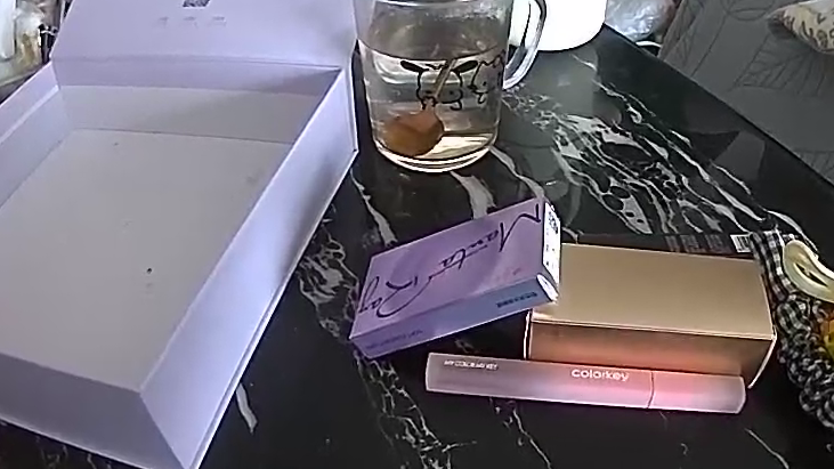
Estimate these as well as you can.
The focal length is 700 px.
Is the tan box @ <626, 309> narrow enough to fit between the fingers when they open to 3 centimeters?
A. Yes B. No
B
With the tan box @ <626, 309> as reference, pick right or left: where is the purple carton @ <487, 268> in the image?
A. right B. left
B
